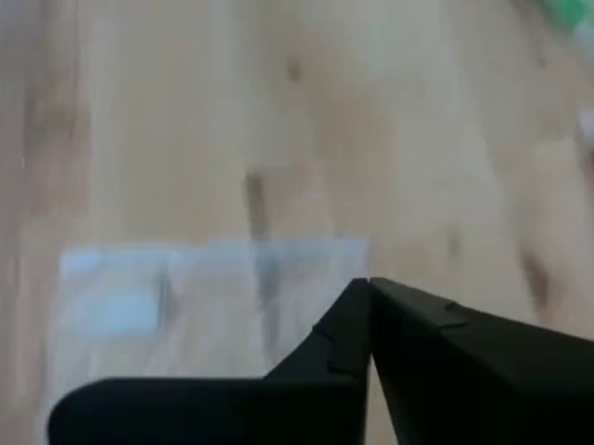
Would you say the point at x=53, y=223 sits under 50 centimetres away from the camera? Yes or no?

yes

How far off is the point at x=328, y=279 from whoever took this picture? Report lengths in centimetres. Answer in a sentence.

The range from the camera to the point at x=328, y=279 is 19.9 centimetres.

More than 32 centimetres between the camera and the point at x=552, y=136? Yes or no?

no

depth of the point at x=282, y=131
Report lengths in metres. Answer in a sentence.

From where the picture was taken, the point at x=282, y=131 is about 0.227 metres away.

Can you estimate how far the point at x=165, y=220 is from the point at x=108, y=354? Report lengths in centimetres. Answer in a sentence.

Going straight from the point at x=108, y=354 to the point at x=165, y=220 covers 7.3 centimetres.

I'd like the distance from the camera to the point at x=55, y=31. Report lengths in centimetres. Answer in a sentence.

Seen from the camera, the point at x=55, y=31 lies at a depth of 27.6 centimetres.

